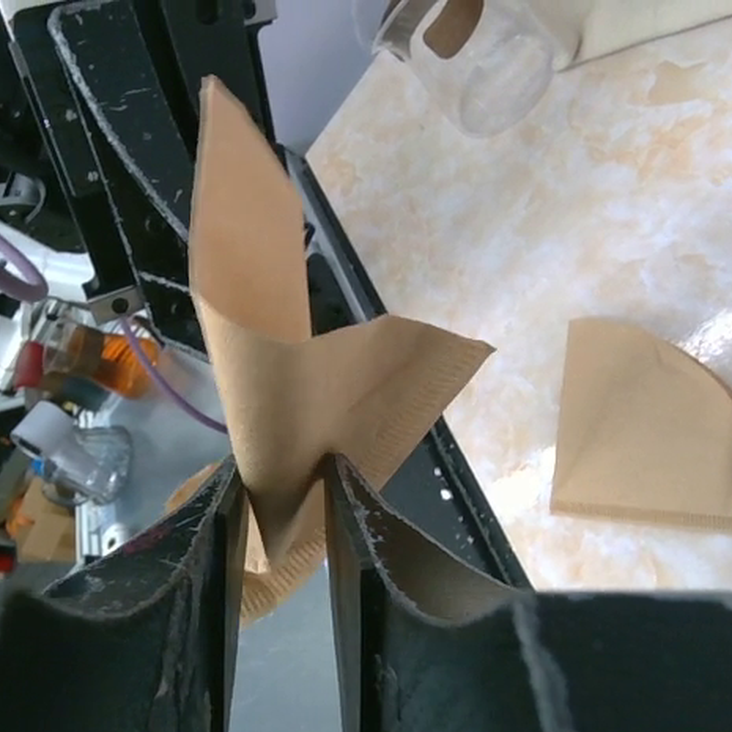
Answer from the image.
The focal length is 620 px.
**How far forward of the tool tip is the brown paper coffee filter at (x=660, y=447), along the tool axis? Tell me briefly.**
9.7 cm ahead.

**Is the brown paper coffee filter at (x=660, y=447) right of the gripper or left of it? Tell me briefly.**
It's right for the brown paper coffee filter at (x=660, y=447).

